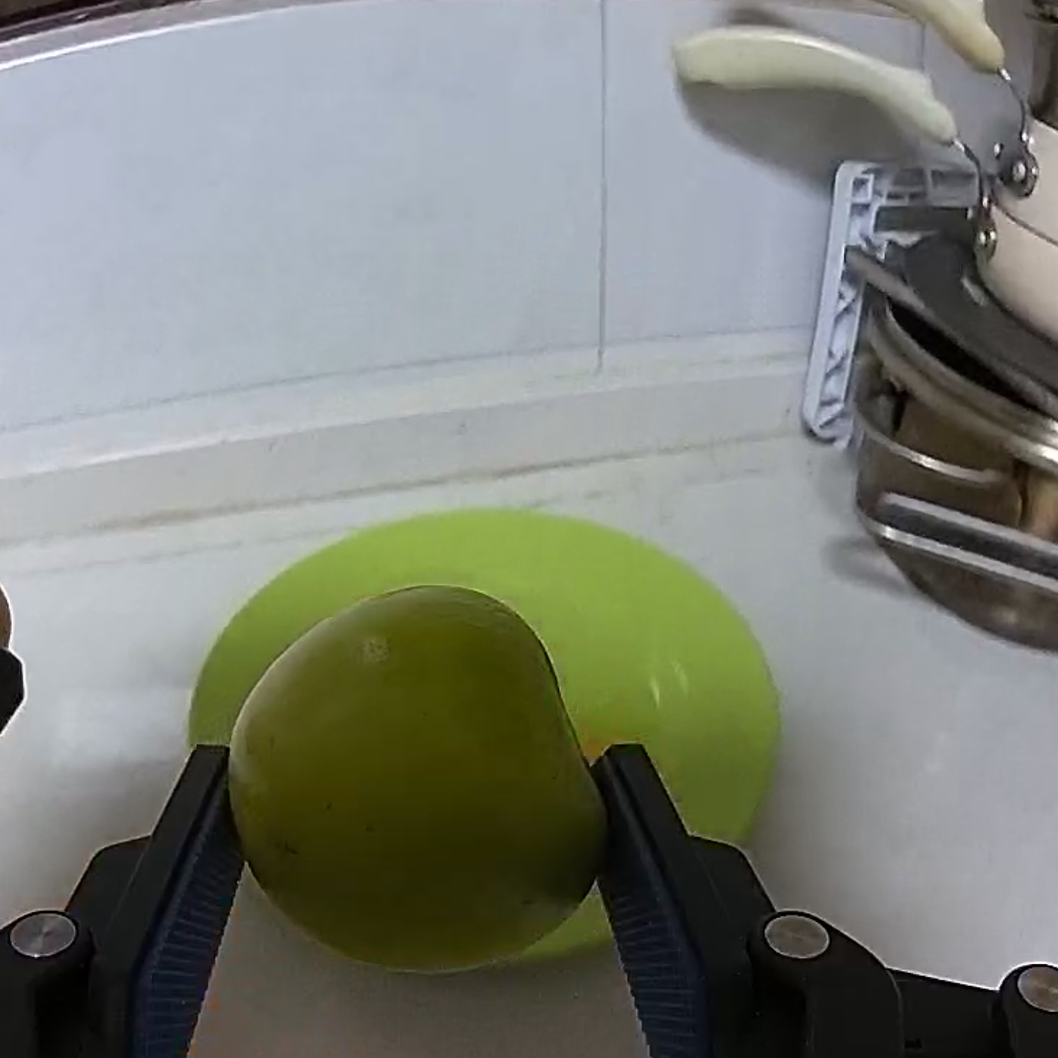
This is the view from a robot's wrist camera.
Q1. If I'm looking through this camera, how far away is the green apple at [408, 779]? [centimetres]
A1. Its depth is about 9.0 cm.

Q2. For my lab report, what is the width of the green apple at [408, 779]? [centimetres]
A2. Close to 4.1 cm.

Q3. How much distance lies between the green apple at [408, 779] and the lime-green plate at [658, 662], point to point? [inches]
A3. The distance is about 10.7 in.

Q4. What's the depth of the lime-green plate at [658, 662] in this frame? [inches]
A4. Roughly 13.5 in from the viewpoint.

